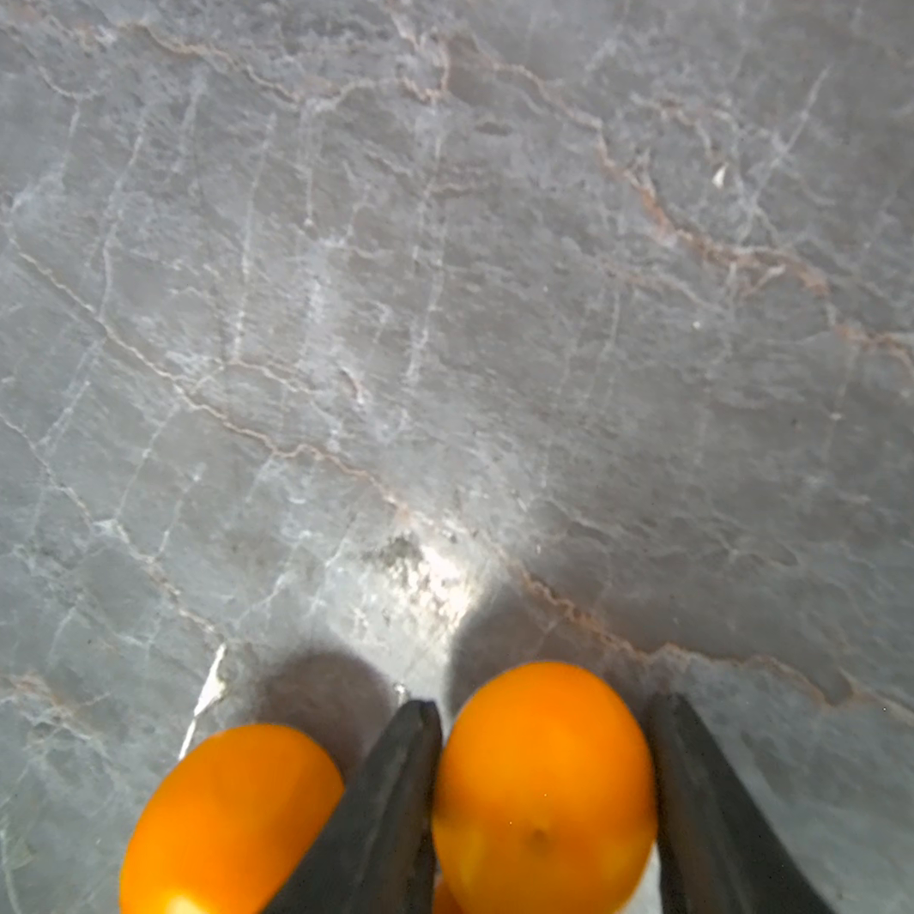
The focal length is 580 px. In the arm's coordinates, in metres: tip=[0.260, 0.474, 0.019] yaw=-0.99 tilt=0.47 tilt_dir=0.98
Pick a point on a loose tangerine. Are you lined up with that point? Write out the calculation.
Loose tangerine: at (544, 795)
Where the gripper would land: (547, 727)
Offset right in the image ≈ 0.004 m
Offset up in the image ≈ 0.004 m
Image right, in the arm's axes = (cos(yaw), sin(yaw)) = (cos(-0.99), sin(-0.99)) = (0.549, -0.836)
Image up, in the arm's axes = (-sin(yaw), cos(yaw)) = (0.836, 0.549)
Move = offset right · image right + offset up · image up = 0.004 · (0.549, -0.836) + 0.004 · (0.836, 0.549) = (0.006, -0.001) m
Goal = tip + move = (0.260, 0.474) + (0.006, -0.001) = (0.266, 0.473) m
Distance to move = √(0.006² + (-0.001)²) = 0.006 m
Lined up (within 0.02 m)? 0.006 < 0.02, so yes
